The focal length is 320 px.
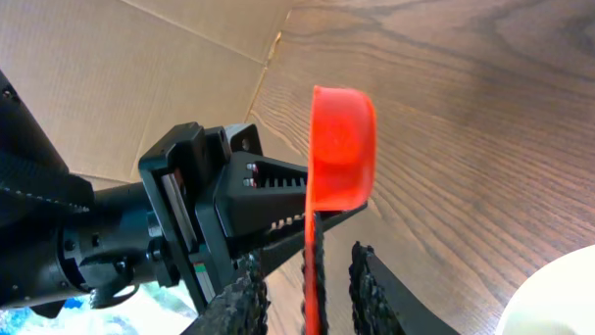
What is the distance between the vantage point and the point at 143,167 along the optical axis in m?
0.14

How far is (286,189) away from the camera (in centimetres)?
16.1

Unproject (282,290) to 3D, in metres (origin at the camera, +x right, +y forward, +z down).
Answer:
(-0.025, 0.537, 0.207)

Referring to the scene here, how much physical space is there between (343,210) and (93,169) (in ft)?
2.41

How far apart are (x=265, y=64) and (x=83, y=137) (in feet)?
1.43

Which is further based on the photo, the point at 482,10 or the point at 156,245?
the point at 482,10

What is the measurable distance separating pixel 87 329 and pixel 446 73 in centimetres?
105.5

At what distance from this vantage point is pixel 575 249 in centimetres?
24.5

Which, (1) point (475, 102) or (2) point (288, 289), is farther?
(2) point (288, 289)

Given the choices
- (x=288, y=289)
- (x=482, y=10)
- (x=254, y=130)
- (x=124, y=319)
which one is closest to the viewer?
(x=254, y=130)

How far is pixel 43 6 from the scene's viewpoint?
1.856 feet

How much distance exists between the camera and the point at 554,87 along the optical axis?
11.03 inches

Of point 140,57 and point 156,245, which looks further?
point 140,57

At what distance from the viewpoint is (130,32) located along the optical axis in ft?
2.08

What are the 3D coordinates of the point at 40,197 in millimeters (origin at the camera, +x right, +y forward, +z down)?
(-117, 143, 14)

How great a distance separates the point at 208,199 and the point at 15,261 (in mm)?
101

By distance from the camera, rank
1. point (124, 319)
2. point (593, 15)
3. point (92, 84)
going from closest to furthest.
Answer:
point (593, 15)
point (92, 84)
point (124, 319)

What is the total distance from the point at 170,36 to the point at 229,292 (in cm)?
71.6

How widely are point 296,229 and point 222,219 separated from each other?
0.137ft

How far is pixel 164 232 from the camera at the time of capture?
0.475 feet

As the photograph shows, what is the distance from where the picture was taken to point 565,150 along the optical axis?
0.26m

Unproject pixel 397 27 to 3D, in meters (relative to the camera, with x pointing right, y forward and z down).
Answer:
(0.144, 0.454, -0.201)

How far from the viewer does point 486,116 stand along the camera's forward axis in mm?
324
